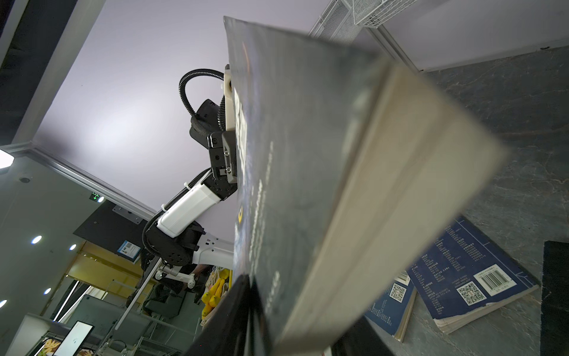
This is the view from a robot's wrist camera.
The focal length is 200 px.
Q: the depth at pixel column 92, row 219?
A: 75.8 centimeters
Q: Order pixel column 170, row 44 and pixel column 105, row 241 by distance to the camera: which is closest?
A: pixel column 170, row 44
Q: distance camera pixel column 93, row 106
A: 66.1 centimeters
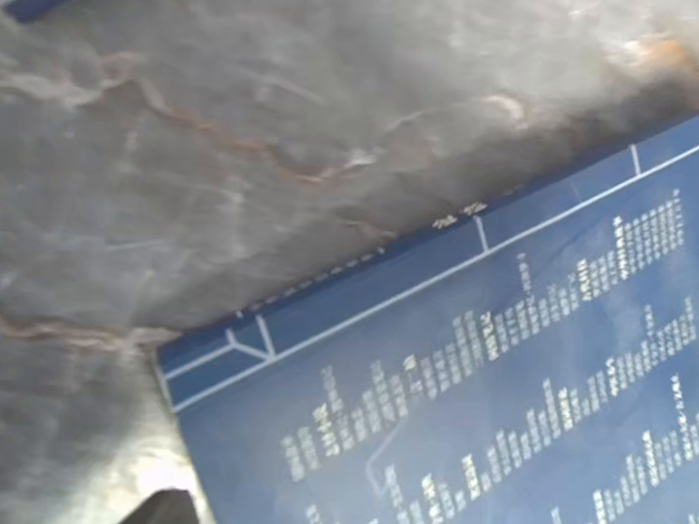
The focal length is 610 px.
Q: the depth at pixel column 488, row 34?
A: 13.9 centimeters
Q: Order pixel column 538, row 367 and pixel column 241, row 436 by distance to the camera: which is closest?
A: pixel column 241, row 436
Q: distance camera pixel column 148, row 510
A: 9.9 centimeters
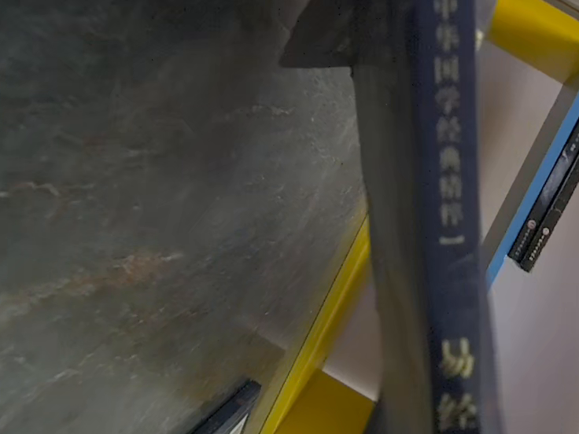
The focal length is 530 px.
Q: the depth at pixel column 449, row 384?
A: 6.8 centimeters
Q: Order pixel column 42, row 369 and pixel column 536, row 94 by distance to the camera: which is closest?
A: pixel column 42, row 369
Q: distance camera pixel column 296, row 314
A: 44.7 centimeters
